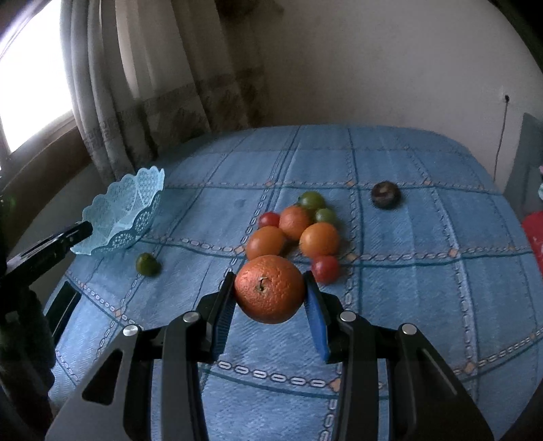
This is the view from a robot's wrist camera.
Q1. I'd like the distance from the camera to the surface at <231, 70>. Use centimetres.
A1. 66.7 cm

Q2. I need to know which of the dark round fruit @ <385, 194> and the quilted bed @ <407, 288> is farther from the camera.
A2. the dark round fruit

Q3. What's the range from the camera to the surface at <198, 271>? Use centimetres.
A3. 22.8 cm

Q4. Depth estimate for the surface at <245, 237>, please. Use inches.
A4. 10.0 in

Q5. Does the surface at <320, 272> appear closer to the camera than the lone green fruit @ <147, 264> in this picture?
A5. yes

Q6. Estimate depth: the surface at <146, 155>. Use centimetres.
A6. 47.2 cm

